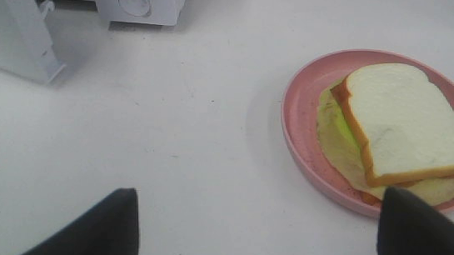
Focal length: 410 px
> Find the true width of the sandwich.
0.130 meters
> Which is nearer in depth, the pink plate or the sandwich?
The sandwich
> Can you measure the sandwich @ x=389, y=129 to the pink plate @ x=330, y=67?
0.120 meters
